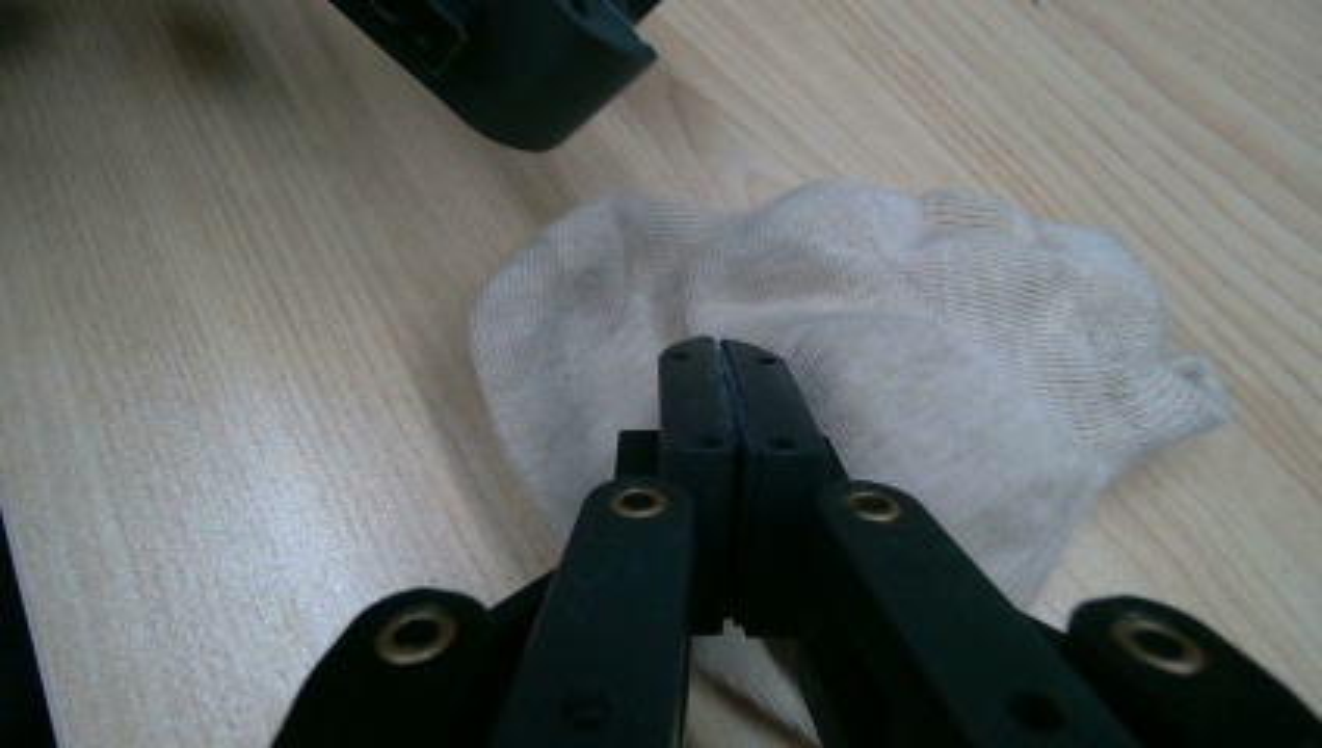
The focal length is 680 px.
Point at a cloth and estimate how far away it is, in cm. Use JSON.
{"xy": [961, 319], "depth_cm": 9.9}
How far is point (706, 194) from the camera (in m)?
0.139
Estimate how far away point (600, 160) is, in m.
0.141
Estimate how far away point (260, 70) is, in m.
0.143
